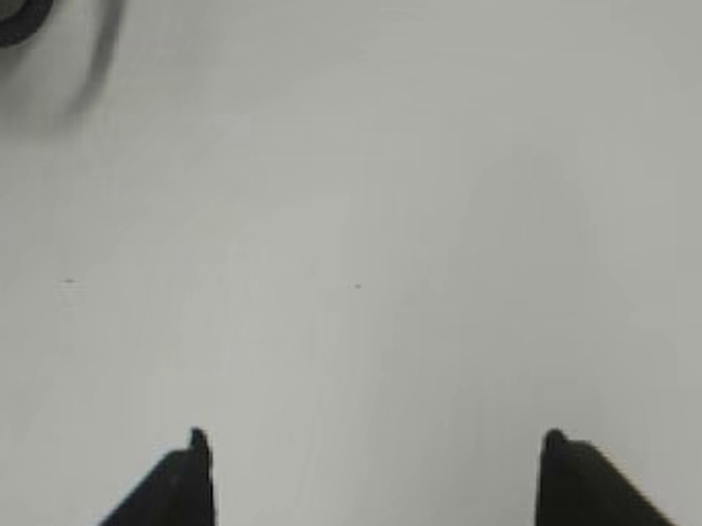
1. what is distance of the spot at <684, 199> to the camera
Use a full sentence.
The depth of the spot at <684, 199> is 423 mm.
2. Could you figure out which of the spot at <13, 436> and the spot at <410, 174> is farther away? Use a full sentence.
Of the two, the spot at <13, 436> and the spot at <410, 174>, the farther is the spot at <410, 174>.
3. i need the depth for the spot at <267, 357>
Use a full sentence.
The distance between the lens and the spot at <267, 357> is 382 mm.
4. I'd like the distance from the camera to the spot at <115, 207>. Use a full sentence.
As far as I can tell, the spot at <115, 207> is 426 mm from the camera.
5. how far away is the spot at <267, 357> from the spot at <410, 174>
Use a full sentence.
The straight-line distance between the spot at <410, 174> and the spot at <267, 357> is 107 mm.
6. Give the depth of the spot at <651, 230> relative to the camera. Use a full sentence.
The spot at <651, 230> is at a depth of 414 mm.
